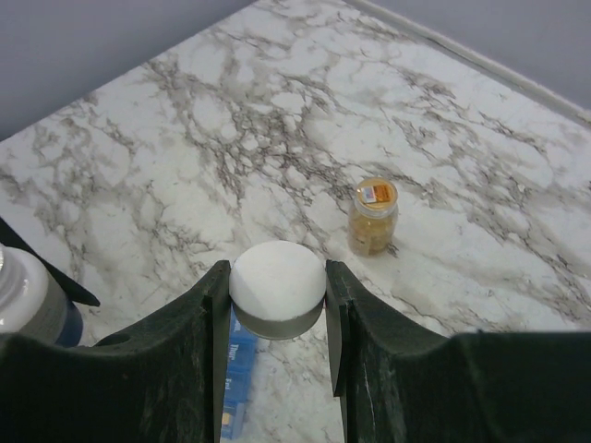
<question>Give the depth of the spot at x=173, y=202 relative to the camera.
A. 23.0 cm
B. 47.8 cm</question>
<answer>B. 47.8 cm</answer>
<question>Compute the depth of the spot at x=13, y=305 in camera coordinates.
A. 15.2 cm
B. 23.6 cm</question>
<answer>A. 15.2 cm</answer>
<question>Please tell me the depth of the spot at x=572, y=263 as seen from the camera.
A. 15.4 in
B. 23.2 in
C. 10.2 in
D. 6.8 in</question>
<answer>A. 15.4 in</answer>
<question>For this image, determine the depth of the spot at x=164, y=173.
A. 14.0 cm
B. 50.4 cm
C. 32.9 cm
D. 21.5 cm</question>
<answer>B. 50.4 cm</answer>
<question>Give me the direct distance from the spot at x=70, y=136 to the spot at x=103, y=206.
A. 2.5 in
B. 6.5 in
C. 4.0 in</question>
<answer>B. 6.5 in</answer>
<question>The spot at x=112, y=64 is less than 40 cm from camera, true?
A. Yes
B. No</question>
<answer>B. No</answer>
